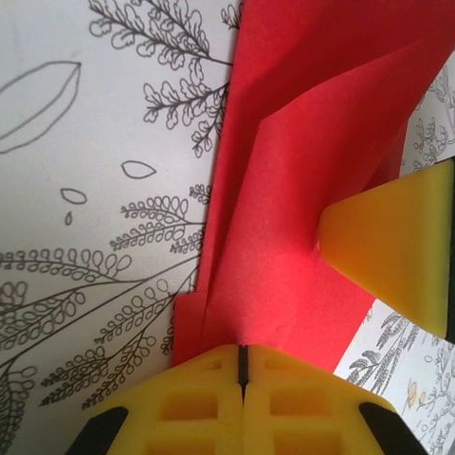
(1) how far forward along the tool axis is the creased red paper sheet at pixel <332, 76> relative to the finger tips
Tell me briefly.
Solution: 0.039 m in the pointing direction.
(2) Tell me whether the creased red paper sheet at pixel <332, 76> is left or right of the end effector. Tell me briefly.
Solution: Right, that's it.
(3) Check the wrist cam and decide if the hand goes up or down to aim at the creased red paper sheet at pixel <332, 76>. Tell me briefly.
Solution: That's a move up.
